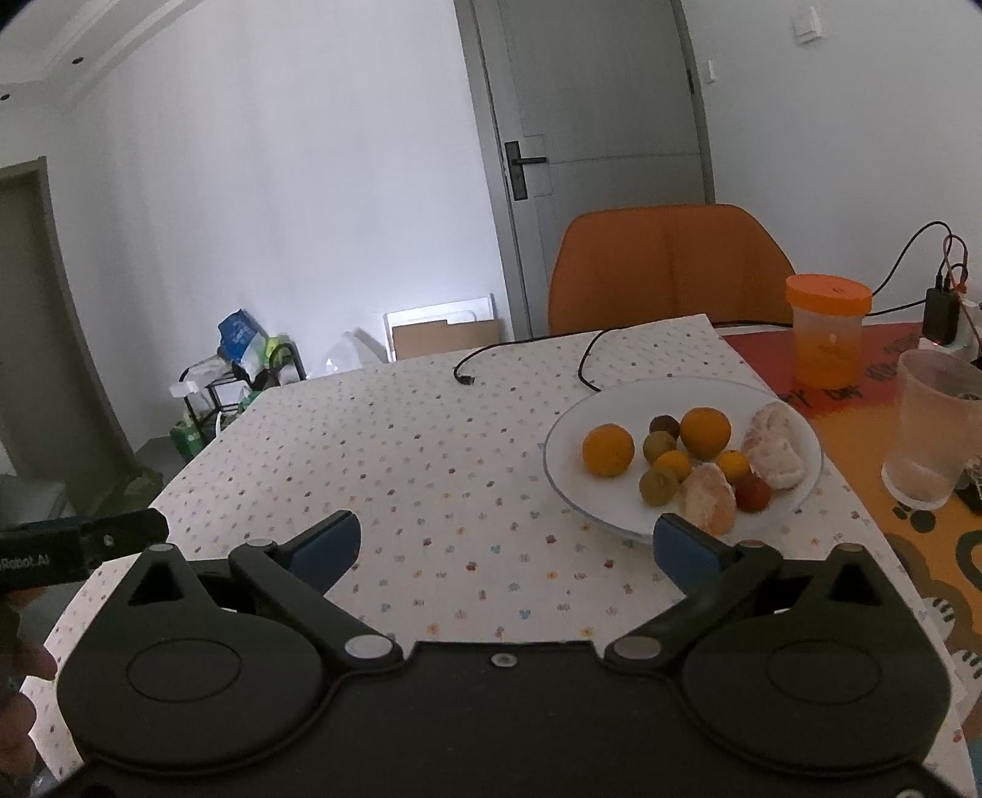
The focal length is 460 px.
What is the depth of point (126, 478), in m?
1.990
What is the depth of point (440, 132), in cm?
153.2
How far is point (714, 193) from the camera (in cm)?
155.5
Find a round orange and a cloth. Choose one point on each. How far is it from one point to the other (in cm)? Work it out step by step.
Round orange: pixel (608, 447), depth ≈ 33.3 cm
Cloth: pixel (472, 550), depth ≈ 30.7 cm
Difference across the image ≈ 12.1 cm
Depth difference = 33.3 - 30.7 = 2.6 cm
Total distance = sqrt(difference across the image^2 + depth difference^2) = sqrt(12.1^2 + 2.6^2) = 12.4 cm
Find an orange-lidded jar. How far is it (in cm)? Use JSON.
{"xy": [830, 306], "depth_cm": 36.1}
